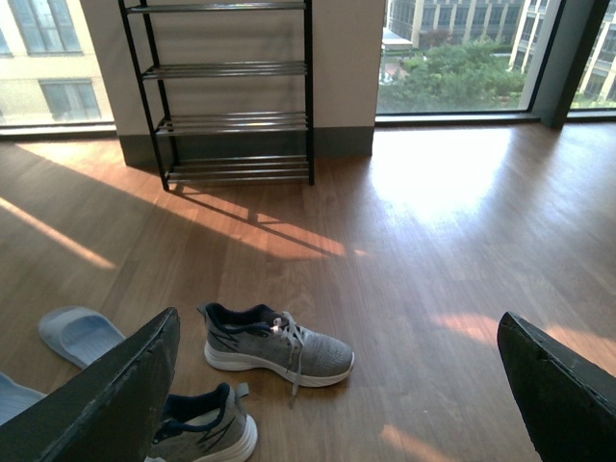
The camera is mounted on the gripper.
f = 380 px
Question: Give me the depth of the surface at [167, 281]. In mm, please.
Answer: ~858 millimeters.

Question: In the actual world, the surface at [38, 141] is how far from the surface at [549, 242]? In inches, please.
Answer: ~73.8 inches.

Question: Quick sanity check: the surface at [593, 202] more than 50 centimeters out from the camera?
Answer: Yes.

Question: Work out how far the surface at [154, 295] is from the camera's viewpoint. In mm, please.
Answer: ~823 millimeters.

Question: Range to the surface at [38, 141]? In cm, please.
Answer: ~156.5 centimeters.

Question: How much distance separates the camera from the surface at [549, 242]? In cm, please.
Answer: ~99.0 centimeters.

